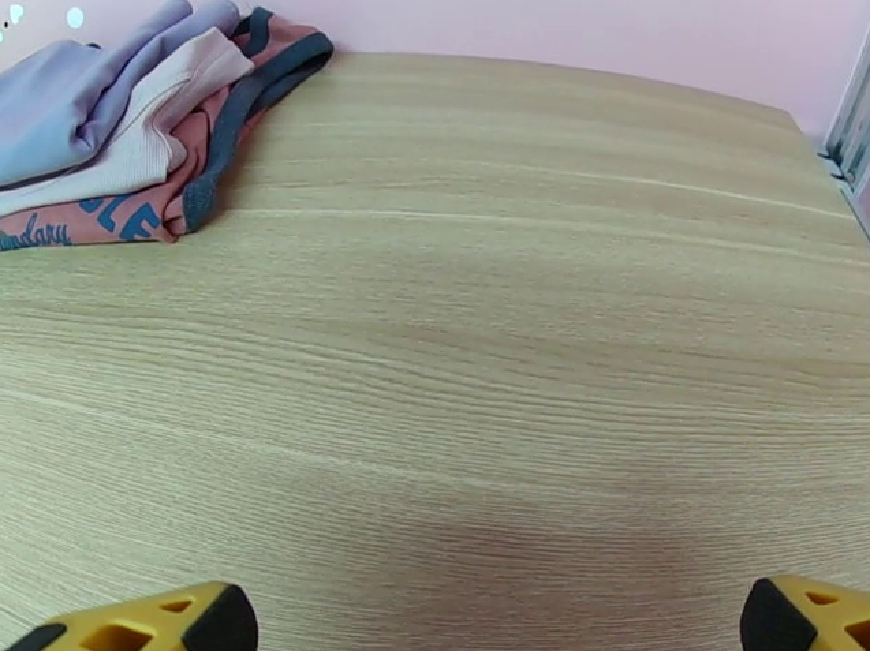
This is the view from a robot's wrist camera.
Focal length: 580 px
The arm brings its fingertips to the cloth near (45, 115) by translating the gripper 0.260 m to the left, 0.095 m up and 0.205 m forward.
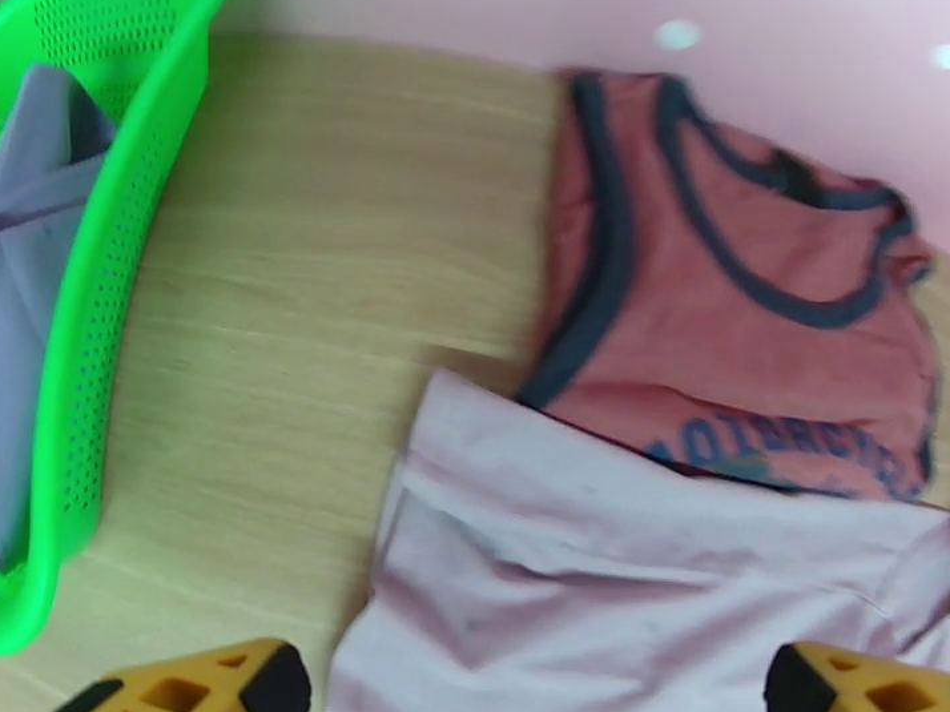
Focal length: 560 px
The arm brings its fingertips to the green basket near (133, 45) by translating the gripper 0.261 m to the left, 0.190 m up and 0.246 m forward.
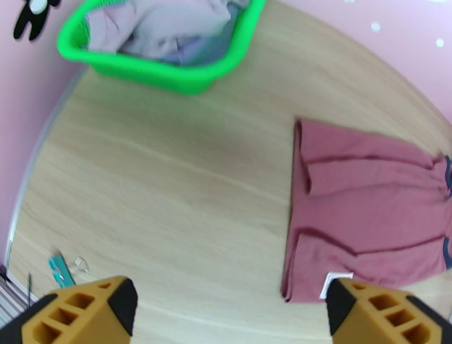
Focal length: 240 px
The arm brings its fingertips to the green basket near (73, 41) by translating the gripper 0.212 m to the left, 0.145 m up and 0.221 m forward.
